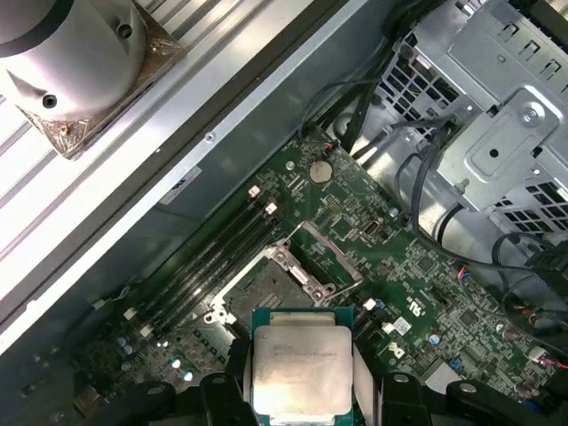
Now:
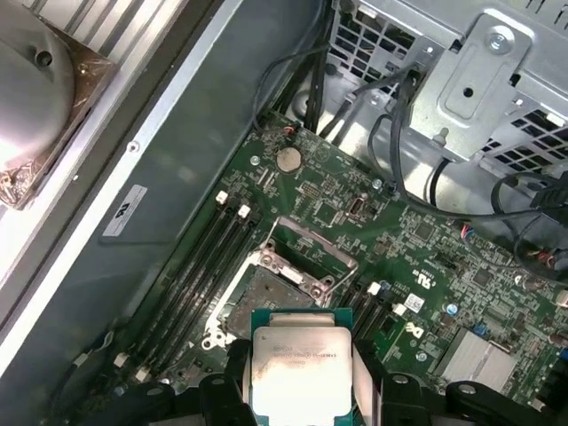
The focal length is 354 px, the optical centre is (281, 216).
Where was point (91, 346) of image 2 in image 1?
[109, 295]
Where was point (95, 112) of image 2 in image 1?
[155, 87]
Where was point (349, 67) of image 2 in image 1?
[393, 102]
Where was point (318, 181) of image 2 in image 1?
[341, 197]
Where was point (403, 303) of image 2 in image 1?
[392, 323]
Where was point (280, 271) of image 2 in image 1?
[289, 268]
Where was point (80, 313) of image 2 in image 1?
[114, 263]
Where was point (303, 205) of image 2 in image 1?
[323, 215]
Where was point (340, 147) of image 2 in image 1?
[368, 172]
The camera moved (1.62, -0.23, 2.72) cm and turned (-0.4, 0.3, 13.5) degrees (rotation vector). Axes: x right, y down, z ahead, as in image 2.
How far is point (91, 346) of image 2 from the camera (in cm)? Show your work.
Same point in image 1: (109, 295)
Lens distortion: small
Corrected for the turn = (109, 295) rotated by (0.4, -0.3, -13.5) degrees = (130, 331)
Disparity in x = 130 - 91 = 39 px
Pixels from centre = 130 - 281 = -151 px
Depth = (focal length × move right - pixels from centre × move ahead) / disparity = (354 × 1.62 - (-151) × 2.72) / 39 = (573.48 - (-410.72)) / 39 = 984.2 / 39 = 25.2 cm
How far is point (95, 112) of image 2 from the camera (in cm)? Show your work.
Same point in image 1: (155, 87)
Lens distortion: small
Corrected for the turn = (155, 87) rotated by (0.4, -0.3, -13.5) degrees = (126, 117)
Disparity in x = 126 - 95 = 31 px
Pixels from centre = 126 - 281 = -155 px
Depth = (focal length × move right - pixels from centre × move ahead) / disparity = (354 × 1.62 - (-155) × 2.72) / 31 = (573.48 - (-421.6)) / 31 = 995.08 / 31 = 32.1 cm
